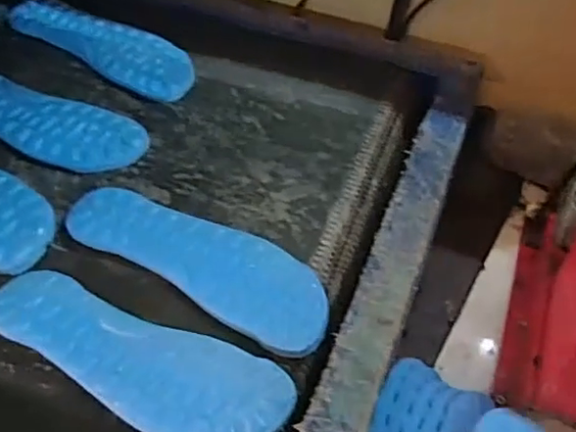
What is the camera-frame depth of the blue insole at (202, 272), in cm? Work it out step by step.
Opposite edges: (85, 194), (326, 331)
True size across the line of sight ≈ 23.2 cm
Apparent size = sqrt((326 - 85)^2 + (331 - 194)^2) = 277 px
Focal length ≈ 590 px
Distance = focal length * true size / apparent size = 590 * 23.2 / 277 = 49.4 cm
